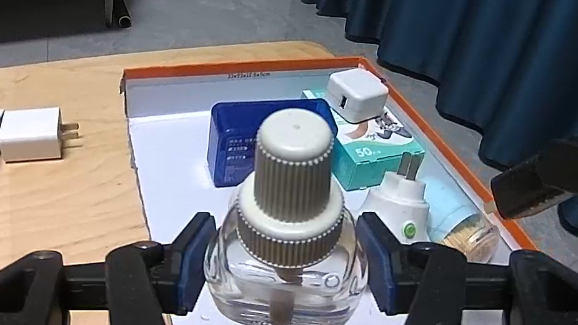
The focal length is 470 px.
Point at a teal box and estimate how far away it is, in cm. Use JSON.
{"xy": [370, 149], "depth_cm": 36.0}
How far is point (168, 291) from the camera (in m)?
0.100
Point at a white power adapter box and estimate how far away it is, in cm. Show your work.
Position in the image: (357, 95)
Edges: (331, 75), (382, 114)
Size in pixels = √((382 − 331)² + (114 − 75)²) = 64 px
True size ≈ 5.4 cm
Distance = focal length × true size ÷ size in pixels = 470 × 5.4 ÷ 64 = 39.7 cm
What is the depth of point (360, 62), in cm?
44.9
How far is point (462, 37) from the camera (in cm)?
113.8
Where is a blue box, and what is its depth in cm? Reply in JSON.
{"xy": [235, 123], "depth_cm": 31.7}
